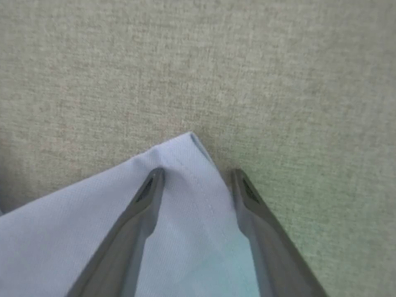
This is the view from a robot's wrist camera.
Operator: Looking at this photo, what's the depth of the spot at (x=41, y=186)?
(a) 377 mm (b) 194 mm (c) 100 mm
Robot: (c) 100 mm
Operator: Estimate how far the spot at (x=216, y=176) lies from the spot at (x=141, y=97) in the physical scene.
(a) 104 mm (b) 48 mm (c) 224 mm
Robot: (b) 48 mm
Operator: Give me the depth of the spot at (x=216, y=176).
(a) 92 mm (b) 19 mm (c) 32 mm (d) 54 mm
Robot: (a) 92 mm
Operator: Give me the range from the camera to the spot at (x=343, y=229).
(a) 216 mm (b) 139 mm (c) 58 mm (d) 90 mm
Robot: (d) 90 mm
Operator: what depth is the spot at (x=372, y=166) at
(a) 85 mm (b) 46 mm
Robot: (a) 85 mm
